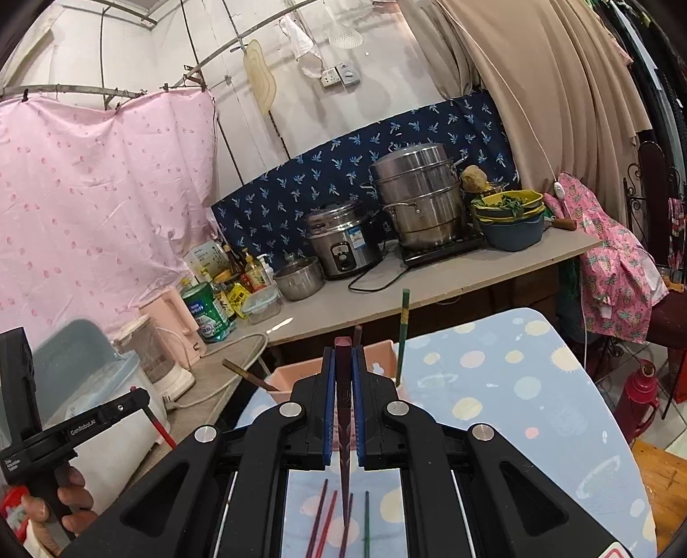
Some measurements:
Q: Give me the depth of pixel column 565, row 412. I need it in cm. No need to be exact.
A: 25 cm.
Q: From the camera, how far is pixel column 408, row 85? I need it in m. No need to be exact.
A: 1.04 m.
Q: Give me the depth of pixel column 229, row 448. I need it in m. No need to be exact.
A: 0.06 m.
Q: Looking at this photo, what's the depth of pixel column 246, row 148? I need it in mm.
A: 1240 mm.
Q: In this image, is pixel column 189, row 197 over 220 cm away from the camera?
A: No.
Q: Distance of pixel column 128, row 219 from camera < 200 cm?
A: Yes.
